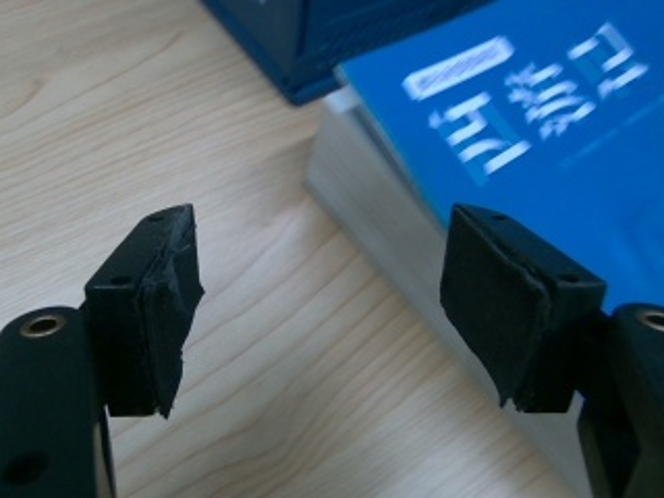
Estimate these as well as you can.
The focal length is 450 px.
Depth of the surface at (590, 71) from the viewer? Around 6.2 in.
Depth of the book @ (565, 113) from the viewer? Around 5.9 in.
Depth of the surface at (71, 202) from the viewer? Around 6.1 in.
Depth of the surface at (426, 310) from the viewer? Around 6.0 in.
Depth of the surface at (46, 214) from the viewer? Around 6.0 in.
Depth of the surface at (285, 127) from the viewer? Around 7.4 in.
